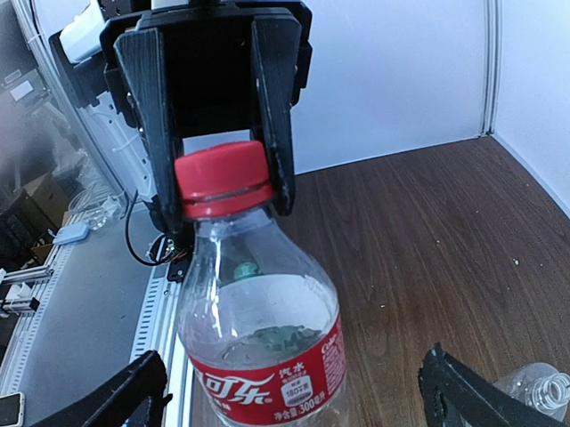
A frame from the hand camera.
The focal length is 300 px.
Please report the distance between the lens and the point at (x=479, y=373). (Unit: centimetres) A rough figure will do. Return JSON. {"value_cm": 29}
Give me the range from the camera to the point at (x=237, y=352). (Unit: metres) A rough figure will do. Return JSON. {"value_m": 0.09}
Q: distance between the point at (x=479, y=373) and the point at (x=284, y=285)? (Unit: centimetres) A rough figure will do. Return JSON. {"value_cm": 36}
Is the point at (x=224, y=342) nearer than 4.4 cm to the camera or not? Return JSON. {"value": false}
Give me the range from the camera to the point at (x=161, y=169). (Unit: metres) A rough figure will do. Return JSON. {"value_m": 0.09}
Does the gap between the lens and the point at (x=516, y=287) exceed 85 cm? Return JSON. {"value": false}
